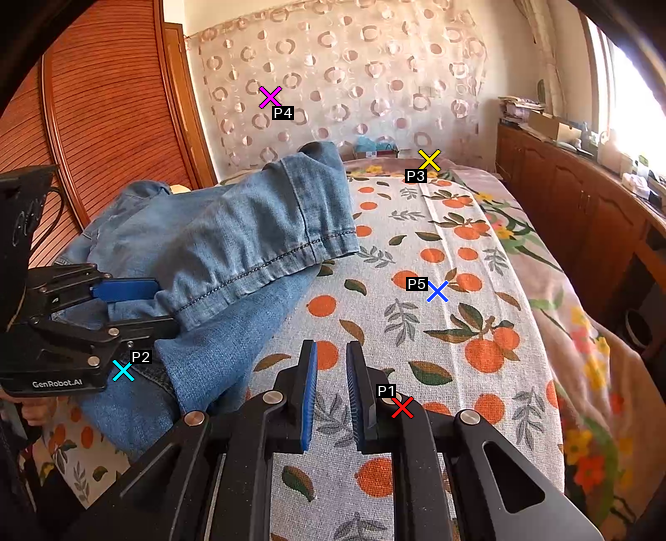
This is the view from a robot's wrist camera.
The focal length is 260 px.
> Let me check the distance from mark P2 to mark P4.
7ft
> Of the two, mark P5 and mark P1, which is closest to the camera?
mark P1
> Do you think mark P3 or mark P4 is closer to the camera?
mark P3
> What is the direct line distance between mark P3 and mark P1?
5ft
